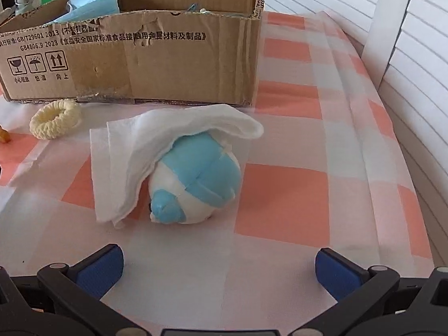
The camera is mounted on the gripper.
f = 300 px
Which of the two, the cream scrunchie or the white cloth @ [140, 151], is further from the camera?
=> the cream scrunchie
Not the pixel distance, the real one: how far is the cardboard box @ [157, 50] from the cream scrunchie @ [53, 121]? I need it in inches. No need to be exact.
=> about 4 in
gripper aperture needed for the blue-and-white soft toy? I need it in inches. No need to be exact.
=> about 2 in
